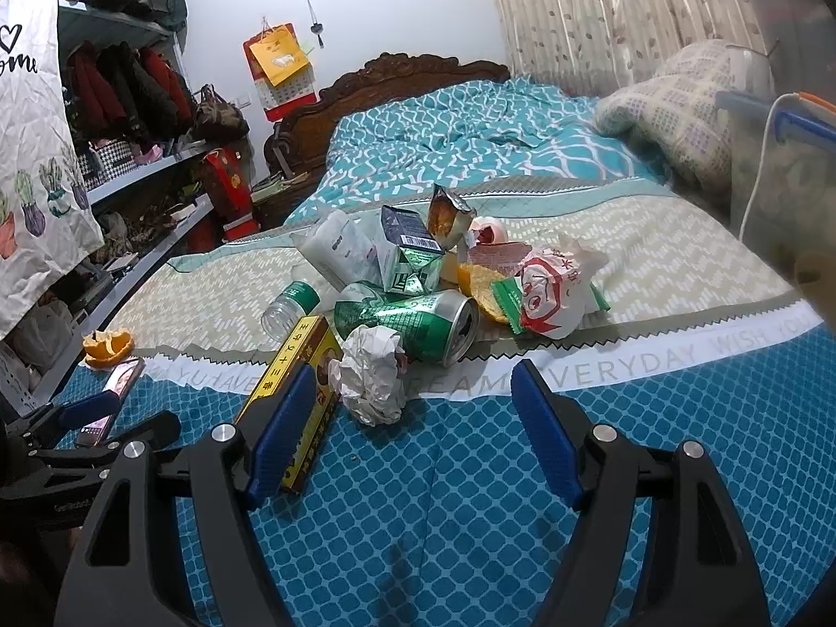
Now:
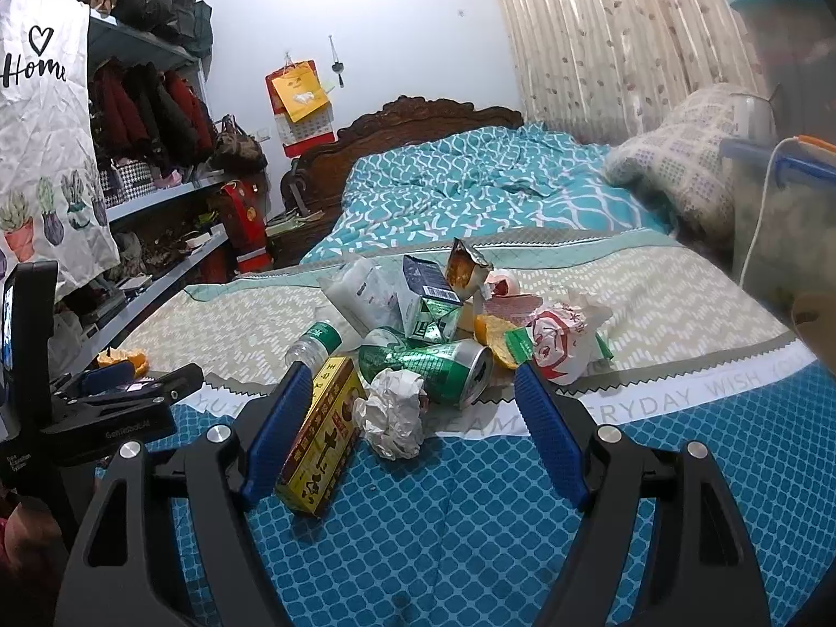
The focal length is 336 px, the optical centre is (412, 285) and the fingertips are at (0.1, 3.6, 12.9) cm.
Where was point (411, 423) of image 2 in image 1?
[389, 385]
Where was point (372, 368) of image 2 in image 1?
[348, 326]
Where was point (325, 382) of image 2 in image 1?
[297, 343]
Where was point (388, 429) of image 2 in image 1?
[365, 392]
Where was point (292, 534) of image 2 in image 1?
[272, 511]
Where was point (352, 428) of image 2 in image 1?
[330, 393]
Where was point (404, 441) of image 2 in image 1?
[383, 405]
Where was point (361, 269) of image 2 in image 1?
[336, 222]
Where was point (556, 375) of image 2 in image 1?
[548, 328]
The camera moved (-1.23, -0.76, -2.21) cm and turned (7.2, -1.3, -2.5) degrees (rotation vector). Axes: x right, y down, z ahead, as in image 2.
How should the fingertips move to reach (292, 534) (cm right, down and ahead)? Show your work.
Match in image 1: (272, 511)
Lens distortion: too large to triangulate
Estimated depth: about 17.3 cm
Right of the camera: about -8.3 cm
Down from the camera: about 17.2 cm
From the fingertips = (right, down, depth) - fingertips = (-8.3, 17.2, 17.3) - (0.1, 3.6, 12.9) = (-8.4, 13.6, 4.4) cm
If I closed now, would that point be between the fingertips? no
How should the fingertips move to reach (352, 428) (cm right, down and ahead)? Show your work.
Match in image 1: (330, 393)
Lens distortion: small
Corrected for the turn = (330, 393) rotated by (-7.2, 1.3, 2.5) degrees = (328, 437)
Disparity in x = 328 - 352 = -24 px
Pixels from centre = 328 - 412 = -84 px
Depth = (focal length * move right - pixels from centre * move ahead) / disparity = (336 * (-1.23) - (-84) * (-2.21)) / (-24) = (-413.28 - 185.64) / (-24) = -598.92 / (-24) = 25.0 cm
Right of the camera: about -4.8 cm
Down from the camera: about 11.5 cm
From the fingertips = (right, down, depth) - fingertips = (-4.8, 11.5, 25.0) - (0.1, 3.6, 12.9) = (-4.9, 7.9, 12.1) cm
If I closed now, would that point be between the fingertips? no
